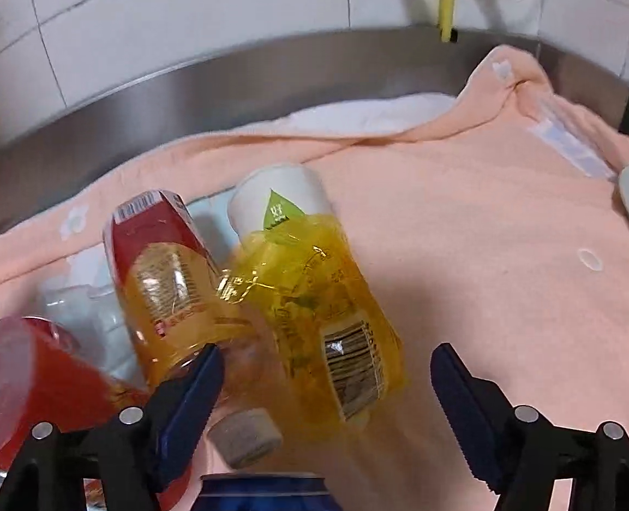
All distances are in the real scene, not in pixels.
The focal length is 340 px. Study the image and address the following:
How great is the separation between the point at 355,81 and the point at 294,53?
0.255ft

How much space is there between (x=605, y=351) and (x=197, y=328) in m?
0.253

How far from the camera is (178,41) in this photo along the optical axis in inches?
10.68

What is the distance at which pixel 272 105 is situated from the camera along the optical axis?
0.334 m

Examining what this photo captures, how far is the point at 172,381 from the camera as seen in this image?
0.288 feet

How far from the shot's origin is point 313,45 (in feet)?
0.984

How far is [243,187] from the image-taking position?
0.646 ft

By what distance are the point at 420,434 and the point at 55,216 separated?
15.66 inches

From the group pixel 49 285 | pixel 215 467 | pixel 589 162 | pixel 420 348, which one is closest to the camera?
pixel 215 467

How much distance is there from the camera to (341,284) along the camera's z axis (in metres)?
0.128

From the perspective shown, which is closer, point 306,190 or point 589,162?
point 306,190

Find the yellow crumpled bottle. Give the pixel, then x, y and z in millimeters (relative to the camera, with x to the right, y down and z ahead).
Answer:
(325, 304), at (4, 19, 128)

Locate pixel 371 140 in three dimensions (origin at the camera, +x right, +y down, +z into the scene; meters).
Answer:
(0.056, -0.116, 0.319)

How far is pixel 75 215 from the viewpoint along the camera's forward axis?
0.289 metres

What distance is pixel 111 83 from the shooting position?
27.3 centimetres

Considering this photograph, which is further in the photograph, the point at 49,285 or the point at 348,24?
the point at 348,24

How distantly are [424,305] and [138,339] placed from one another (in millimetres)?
168

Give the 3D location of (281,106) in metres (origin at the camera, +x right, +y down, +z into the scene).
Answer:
(-0.037, -0.161, 0.337)
